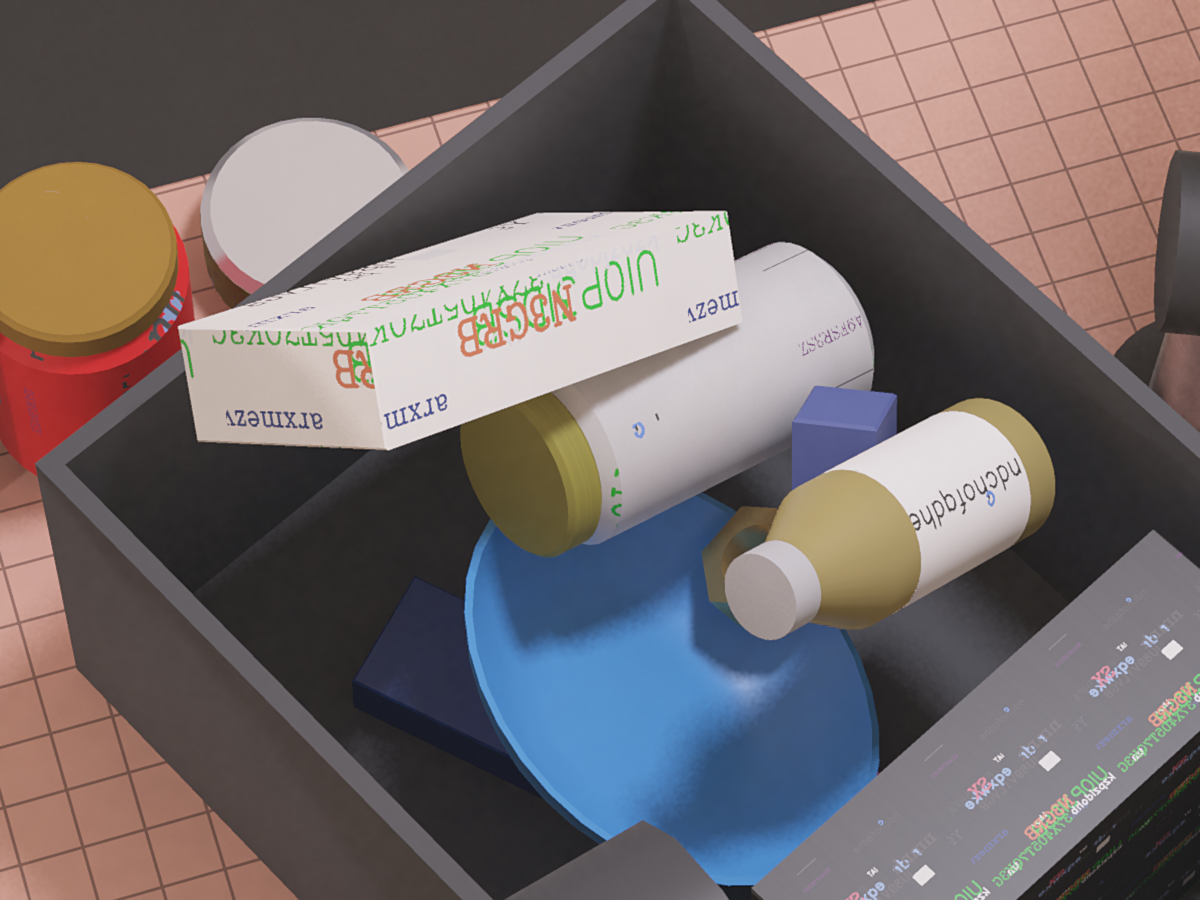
The block at pixel (x=838, y=428) sits 1.44 m from the camera.
The distance from the camera to pixel (x=684, y=538) is 1.53 m.
Along the camera's viewing axis, the bowl at pixel (x=665, y=695) is 1.51 m out.
The camera's distance to the box at pixel (x=459, y=329) comes out to 1.35 m.
Comparing pixel (x=317, y=719) with pixel (x=604, y=5), the object at greater depth is pixel (x=604, y=5).
From where the picture was taken, the jar at pixel (x=671, y=412) is about 1.43 m away.
Seen from the camera, pixel (x=795, y=57) lies at a depth of 1.69 m.
